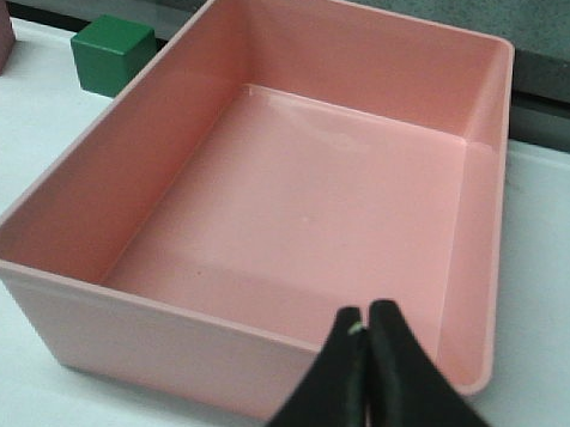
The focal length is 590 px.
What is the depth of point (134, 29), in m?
0.508
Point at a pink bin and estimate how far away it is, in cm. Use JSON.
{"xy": [298, 165], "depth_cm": 48.3}
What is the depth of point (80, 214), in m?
0.339
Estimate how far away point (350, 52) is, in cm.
50.9
